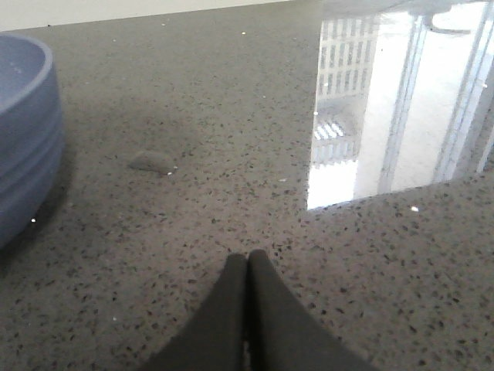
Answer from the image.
What forward distance along the gripper's axis separates the fingertips from the lighter blue ribbed bowl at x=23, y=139?
(A) 10.4cm
(B) 7.2cm
(C) 3.4cm
(D) 5.0cm
Answer: C
Which way should the end effector shift to line up with the lighter blue ribbed bowl, left or right?
(A) left
(B) right
Answer: A
need the TCP aimed at the lighter blue ribbed bowl, camera frame up or down?
(A) up
(B) down
Answer: A
